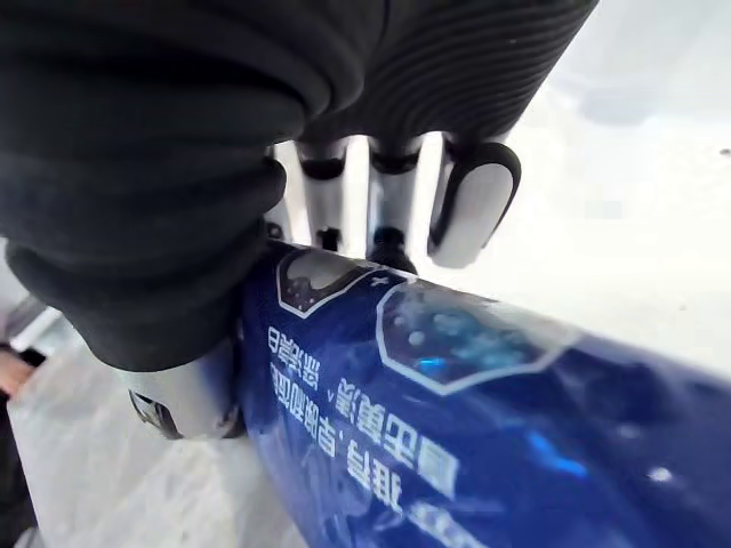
[request] Point [708, 442] or point [401, 279]: which one is nearer the camera? Answer in a sentence.
[reply] Looking at point [708, 442] and point [401, 279], what sits nearer the lens is point [708, 442].
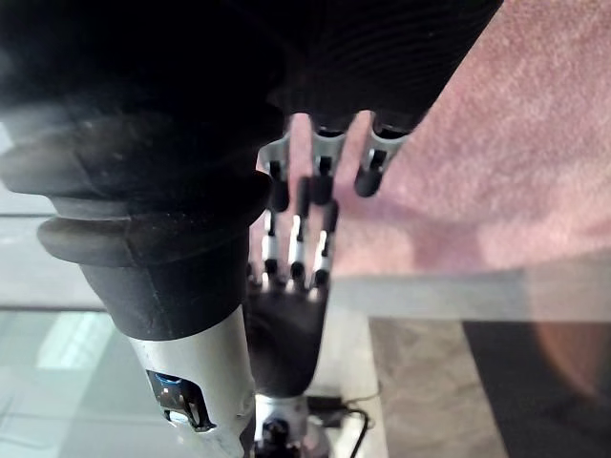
[request] Point [465, 234] or point [565, 58]: which one is nearer the camera? Answer in a sentence.
[reply] Looking at point [465, 234] and point [565, 58], what sits nearer the lens is point [565, 58].
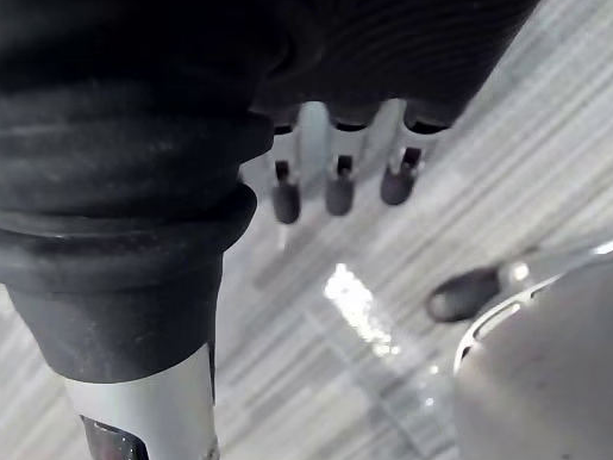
[request] Point [331, 240] or point [42, 442]: which one is nearer the camera? Answer in a sentence.
[reply] Looking at point [331, 240] and point [42, 442], what sits nearer the lens is point [331, 240].
